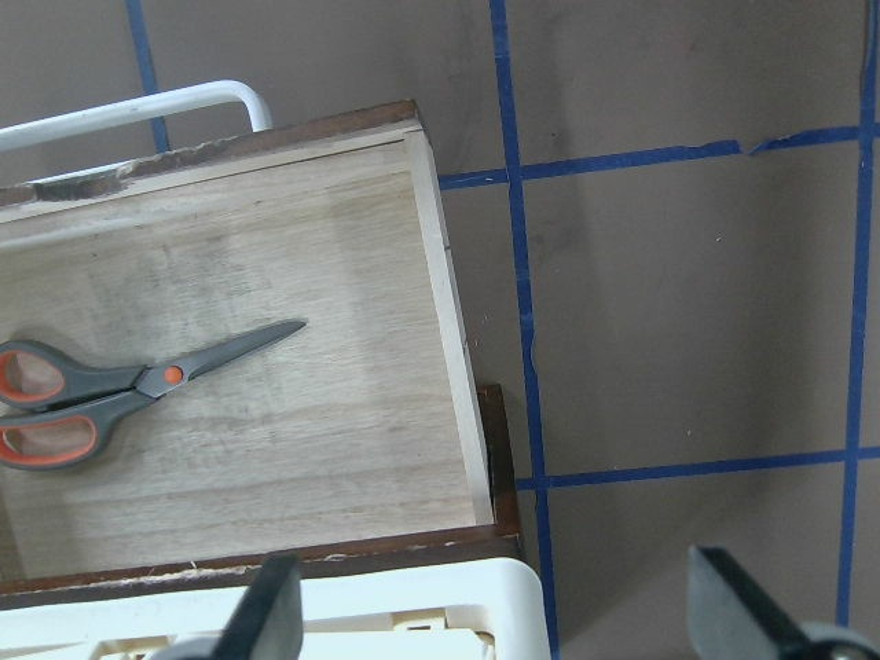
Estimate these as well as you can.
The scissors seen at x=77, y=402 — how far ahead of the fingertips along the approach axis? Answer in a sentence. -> Along the gripper's pointing direction, the scissors seen at x=77, y=402 lies ahead of the fingertips by 0.205 m.
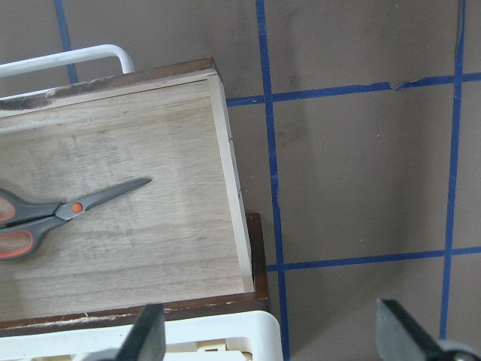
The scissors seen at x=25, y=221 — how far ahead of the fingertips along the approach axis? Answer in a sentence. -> Along the gripper's pointing direction, the scissors seen at x=25, y=221 lies ahead of the fingertips by 0.192 m.
